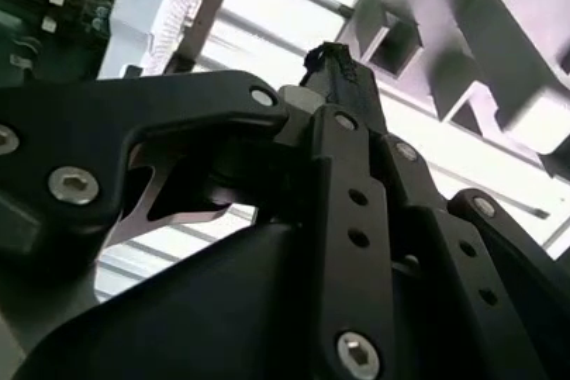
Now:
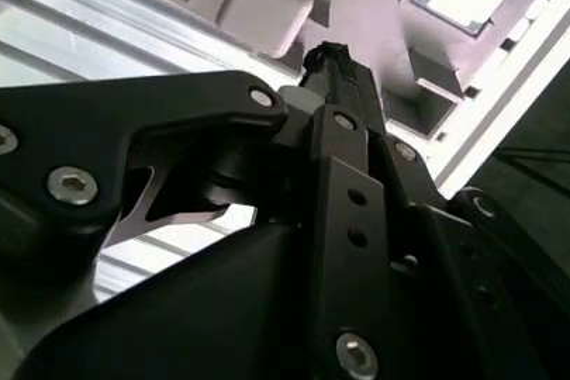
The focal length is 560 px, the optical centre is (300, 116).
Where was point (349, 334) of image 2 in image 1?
on the gripper
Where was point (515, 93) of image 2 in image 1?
out of view
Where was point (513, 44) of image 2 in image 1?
out of view
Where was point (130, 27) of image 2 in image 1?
hidden
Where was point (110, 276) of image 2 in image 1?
hidden
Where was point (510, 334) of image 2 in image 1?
on the gripper
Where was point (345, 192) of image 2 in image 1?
on the gripper
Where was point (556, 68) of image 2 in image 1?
out of view
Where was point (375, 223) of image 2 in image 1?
on the gripper
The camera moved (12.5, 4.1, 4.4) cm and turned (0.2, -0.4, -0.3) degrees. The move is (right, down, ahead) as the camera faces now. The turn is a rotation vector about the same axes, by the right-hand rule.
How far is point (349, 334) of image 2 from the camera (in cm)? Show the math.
In image 1: it moves with the camera, so can't triangulate
Depth ≈ 6.8 cm
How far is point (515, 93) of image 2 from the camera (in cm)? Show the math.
In image 1: out of view, so can't triangulate
Depth ≈ 37.8 cm
